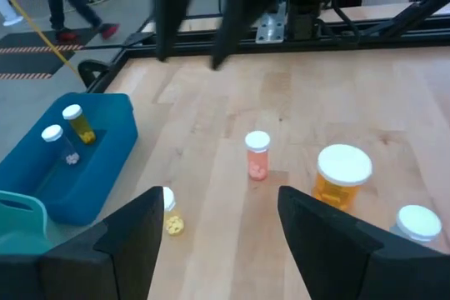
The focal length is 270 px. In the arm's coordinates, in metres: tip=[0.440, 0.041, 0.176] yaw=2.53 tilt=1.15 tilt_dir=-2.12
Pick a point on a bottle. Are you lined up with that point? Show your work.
Bottle: at (72, 112)
Where the gripper would land, going straight down: below the picture
Error right in the picture ≈ -0.207 m
Error up in the picture ≈ 0.248 m
Picture right, in the arm's axes = (cos(yaw), sin(yaw)) = (cos(2.53), sin(2.53)) = (-0.819, 0.574)
Picture up, in the arm's axes = (-sin(yaw), cos(yaw)) = (-0.574, -0.819)
Move = error right × picture right + error up × picture up = -0.207 × (-0.819, 0.574) + 0.248 × (-0.574, -0.819) = (0.027, -0.322) m
Target = tip + move = (0.440, 0.041) + (0.027, -0.322) = (0.467, -0.281) m
Distance to move = √(0.027² + (-0.322)²) = 0.323 m
Lined up (within 0.02 m)? 0.323 ≥ 0.02, so no
